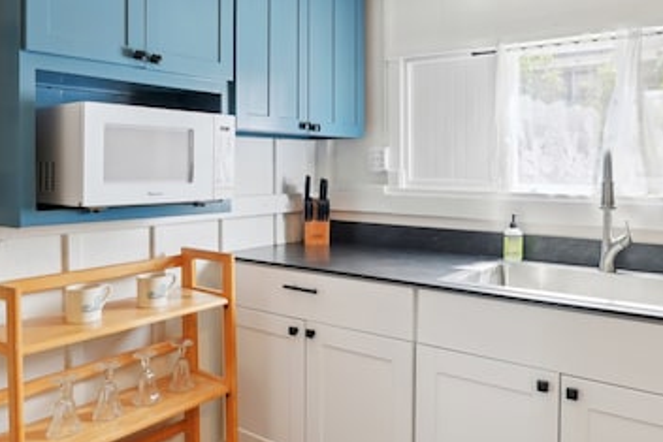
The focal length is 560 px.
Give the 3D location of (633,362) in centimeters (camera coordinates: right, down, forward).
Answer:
(82, 38, 149)

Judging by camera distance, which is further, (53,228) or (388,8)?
(388,8)

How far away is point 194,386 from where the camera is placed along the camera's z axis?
84.4 inches

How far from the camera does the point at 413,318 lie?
6.26 feet

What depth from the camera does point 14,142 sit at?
163cm

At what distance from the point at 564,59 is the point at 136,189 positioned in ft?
5.65

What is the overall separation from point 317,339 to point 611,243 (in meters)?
1.17

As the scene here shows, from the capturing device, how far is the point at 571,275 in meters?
2.14

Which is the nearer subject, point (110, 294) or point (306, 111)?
point (110, 294)

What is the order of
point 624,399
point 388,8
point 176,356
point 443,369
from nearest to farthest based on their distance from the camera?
point 624,399
point 443,369
point 176,356
point 388,8

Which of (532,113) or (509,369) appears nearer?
(509,369)

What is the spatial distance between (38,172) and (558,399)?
1.69m

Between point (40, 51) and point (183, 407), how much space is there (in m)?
1.21

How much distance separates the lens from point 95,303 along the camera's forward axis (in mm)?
1796

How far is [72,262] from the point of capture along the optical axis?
2.02 m

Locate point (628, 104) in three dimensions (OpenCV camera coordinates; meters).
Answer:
(1.15, -0.45, 2.06)

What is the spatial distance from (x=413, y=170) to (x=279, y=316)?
96 cm

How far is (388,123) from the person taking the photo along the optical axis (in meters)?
2.74

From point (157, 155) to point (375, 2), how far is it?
149 centimetres

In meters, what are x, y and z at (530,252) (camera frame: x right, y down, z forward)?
(0.84, 0.13, 2.30)

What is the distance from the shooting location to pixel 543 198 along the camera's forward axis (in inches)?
90.2

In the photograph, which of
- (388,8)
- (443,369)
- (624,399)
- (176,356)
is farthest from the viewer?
(388,8)

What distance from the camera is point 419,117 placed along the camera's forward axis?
266 cm
